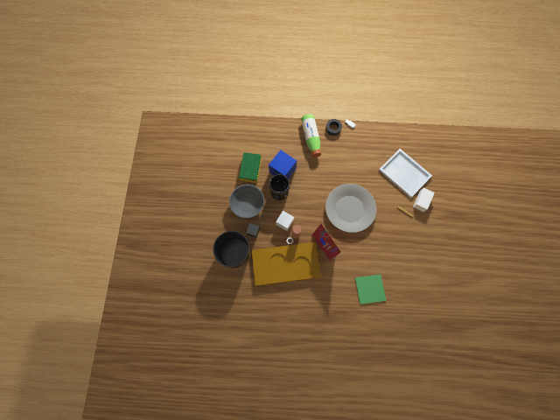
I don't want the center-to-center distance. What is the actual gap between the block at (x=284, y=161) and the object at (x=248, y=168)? ~3.1 centimeters.
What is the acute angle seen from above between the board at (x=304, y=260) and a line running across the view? ~7 degrees.
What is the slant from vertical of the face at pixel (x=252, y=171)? ~90 degrees.
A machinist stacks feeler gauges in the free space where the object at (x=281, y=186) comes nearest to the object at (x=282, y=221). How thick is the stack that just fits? ~4.3 centimeters.
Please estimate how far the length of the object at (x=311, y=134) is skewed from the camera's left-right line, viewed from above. ~79 degrees.
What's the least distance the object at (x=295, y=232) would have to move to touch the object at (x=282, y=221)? ~1.5 centimeters.
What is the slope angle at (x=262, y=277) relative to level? ~0 degrees.
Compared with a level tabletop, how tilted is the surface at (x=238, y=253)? ~0 degrees.
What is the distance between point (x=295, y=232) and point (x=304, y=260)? ~9.3 centimeters.
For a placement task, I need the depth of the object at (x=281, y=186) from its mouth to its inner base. ~7.3 centimeters.
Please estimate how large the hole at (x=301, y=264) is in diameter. ~5.0 centimeters.
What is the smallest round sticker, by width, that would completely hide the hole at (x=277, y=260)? ~4.5 centimeters.
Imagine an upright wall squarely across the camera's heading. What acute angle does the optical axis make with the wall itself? ~16 degrees.
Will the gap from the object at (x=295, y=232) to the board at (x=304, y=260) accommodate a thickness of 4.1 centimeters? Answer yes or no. No.
